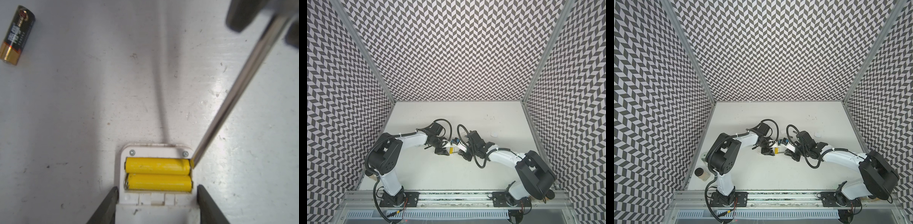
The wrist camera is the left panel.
how long is the black-and-gold battery at (x=16, y=35) actually, not in the image
A. 1.0 inches B. 1.7 inches C. 3.0 inches
Answer:
B
At what distance from the camera does the black-and-gold battery at (x=16, y=35) appear?
A. 4.0 inches B. 16.4 inches C. 2.0 inches D. 8.1 inches
Answer:
A
